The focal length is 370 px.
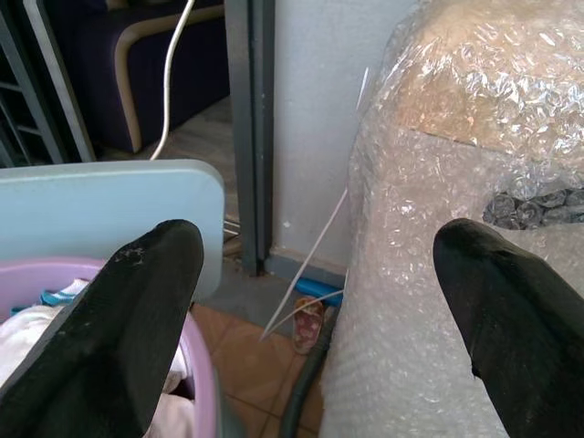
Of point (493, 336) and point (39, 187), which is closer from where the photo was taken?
point (493, 336)

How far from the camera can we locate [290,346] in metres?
0.927

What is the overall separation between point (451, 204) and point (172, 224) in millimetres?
145

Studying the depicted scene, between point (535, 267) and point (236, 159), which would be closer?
point (535, 267)

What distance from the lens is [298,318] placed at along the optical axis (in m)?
0.928

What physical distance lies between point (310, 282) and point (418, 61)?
2.757 ft

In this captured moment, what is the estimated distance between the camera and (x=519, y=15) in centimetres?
15.1

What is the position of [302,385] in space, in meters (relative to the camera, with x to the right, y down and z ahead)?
(0.020, 0.387, 0.848)

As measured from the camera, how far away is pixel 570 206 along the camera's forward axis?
0.159 meters

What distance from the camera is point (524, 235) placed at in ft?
0.563

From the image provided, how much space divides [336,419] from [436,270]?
11.82 inches

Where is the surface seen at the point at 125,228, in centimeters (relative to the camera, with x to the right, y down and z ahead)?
(-18.8, 1.1, 41.0)

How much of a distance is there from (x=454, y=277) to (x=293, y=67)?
76.3 centimetres

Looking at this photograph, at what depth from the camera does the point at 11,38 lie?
0.977 m

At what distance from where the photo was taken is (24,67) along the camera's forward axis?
101.3 centimetres

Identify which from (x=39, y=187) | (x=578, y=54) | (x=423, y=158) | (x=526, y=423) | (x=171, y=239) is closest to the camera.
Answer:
(x=526, y=423)

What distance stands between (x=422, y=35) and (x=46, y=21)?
4.133 ft

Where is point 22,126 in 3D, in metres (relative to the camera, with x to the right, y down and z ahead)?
(-0.839, -0.287, 1.126)

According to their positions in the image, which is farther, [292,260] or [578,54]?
[292,260]

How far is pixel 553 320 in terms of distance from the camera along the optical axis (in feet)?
0.200

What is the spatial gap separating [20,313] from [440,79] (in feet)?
1.305

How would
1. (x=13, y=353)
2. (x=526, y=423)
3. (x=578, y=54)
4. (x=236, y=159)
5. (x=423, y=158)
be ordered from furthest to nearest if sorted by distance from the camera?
(x=236, y=159)
(x=13, y=353)
(x=423, y=158)
(x=578, y=54)
(x=526, y=423)

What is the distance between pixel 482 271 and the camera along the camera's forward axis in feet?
0.257
